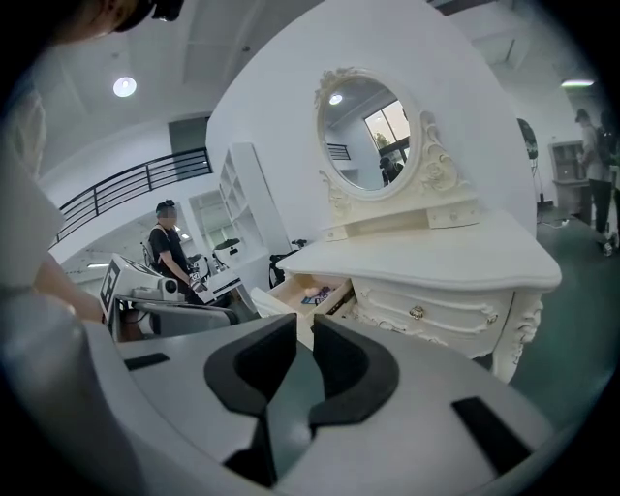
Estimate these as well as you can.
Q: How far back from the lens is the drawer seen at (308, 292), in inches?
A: 23.5 inches
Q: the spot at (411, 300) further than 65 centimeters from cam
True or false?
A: false
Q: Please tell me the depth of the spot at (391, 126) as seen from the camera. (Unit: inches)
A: 18.8 inches
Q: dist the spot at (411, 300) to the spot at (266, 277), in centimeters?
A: 122.8 centimeters
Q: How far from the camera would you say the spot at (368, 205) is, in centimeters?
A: 69.2 centimeters
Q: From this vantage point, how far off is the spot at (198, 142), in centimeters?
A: 279.6 centimeters
